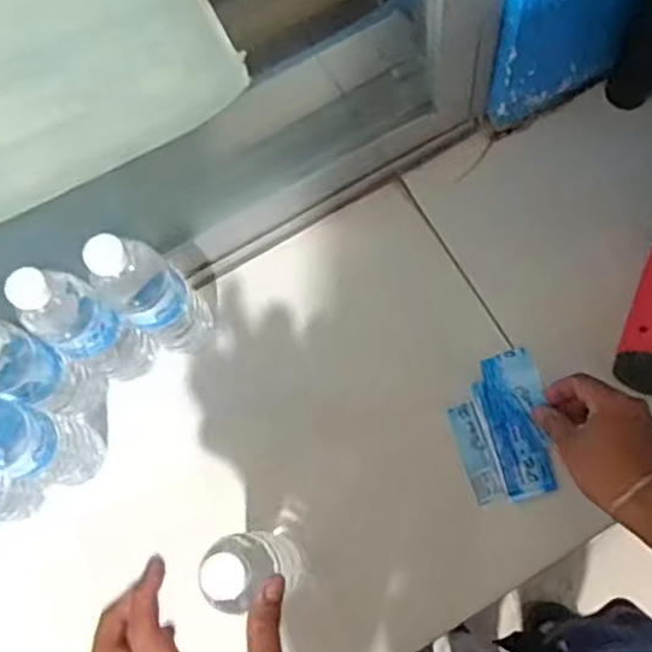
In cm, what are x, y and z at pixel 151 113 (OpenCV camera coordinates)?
(-12.4, -15.4, 56.8)

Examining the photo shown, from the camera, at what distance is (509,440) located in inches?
27.51

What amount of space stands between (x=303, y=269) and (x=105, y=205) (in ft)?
0.636

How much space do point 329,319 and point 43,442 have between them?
28.4cm

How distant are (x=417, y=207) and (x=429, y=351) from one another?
15.2 centimetres

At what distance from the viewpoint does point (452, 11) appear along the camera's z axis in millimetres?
611

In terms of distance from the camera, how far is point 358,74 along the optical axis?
0.831m

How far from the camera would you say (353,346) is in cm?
76.2

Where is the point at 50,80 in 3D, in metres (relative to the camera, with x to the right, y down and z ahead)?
(-0.173, -0.156, 0.506)

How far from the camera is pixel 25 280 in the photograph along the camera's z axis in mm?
588

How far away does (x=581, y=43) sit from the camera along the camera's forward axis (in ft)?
2.408

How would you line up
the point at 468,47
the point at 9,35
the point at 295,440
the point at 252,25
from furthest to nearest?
the point at 252,25, the point at 295,440, the point at 468,47, the point at 9,35

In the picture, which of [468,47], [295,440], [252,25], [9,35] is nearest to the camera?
[9,35]

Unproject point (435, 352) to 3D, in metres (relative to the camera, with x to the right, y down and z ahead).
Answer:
(0.113, 0.028, 0.754)

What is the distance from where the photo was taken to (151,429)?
75.3 cm

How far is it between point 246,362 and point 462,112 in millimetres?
333

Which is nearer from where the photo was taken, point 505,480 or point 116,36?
point 116,36

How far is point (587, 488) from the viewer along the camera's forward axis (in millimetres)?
588

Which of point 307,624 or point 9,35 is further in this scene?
point 307,624

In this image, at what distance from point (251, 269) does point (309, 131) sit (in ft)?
0.521

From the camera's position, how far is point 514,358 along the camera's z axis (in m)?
0.671

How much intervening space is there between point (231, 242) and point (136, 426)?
0.203 metres
